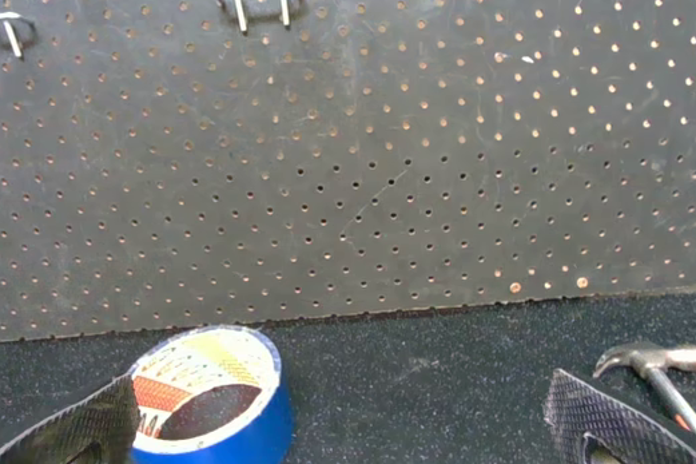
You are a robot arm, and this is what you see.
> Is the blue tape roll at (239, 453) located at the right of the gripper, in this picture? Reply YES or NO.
NO
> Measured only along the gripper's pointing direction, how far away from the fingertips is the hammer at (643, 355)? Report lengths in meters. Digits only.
0.137
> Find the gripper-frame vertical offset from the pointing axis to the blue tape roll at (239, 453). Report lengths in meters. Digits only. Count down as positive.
0.122
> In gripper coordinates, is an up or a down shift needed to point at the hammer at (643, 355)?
down
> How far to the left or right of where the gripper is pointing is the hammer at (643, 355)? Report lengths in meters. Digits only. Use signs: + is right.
0.186
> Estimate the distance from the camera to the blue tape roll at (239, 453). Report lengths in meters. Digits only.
0.218
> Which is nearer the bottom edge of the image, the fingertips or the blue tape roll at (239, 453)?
the blue tape roll at (239, 453)
